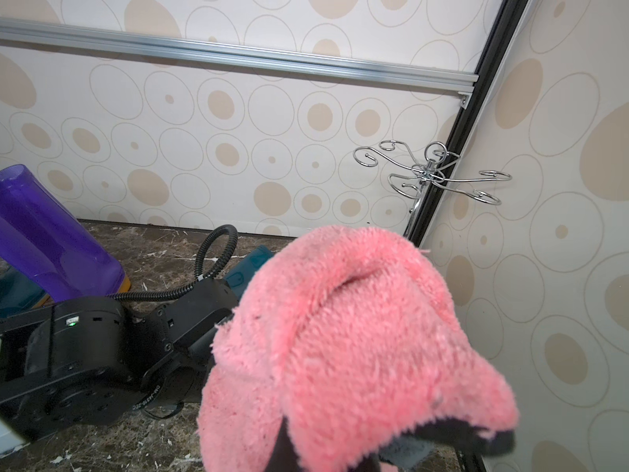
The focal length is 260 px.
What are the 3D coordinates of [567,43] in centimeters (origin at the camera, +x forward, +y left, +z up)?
(36.8, -36.5, 25.8)

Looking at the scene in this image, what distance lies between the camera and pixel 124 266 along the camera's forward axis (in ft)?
2.128

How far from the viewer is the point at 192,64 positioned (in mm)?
545

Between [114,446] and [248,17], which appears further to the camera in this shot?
[248,17]

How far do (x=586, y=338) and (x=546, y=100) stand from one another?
1.062 feet

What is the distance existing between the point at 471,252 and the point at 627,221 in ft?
0.892

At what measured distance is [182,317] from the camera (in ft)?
0.770

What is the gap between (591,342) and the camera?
1.031 feet

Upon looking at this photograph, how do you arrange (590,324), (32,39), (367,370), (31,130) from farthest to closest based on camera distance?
1. (31,130)
2. (32,39)
3. (590,324)
4. (367,370)

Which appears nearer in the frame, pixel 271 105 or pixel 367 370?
pixel 367 370

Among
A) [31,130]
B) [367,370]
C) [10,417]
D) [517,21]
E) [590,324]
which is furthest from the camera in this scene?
[31,130]

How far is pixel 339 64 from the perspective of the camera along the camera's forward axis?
51.1cm

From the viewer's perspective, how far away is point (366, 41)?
510 millimetres

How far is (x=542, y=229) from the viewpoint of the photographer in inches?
15.33

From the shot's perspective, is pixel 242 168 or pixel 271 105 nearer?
pixel 271 105

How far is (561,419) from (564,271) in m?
0.184

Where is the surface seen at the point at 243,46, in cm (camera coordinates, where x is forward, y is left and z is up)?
(50.9, 13.5, 34.0)

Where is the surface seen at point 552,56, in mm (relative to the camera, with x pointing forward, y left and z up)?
(392, -364, 255)

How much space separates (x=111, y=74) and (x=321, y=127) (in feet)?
1.492

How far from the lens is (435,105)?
22.76 inches

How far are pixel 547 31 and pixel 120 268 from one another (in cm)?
88.8

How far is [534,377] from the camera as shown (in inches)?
15.21

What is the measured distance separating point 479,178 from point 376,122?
247mm
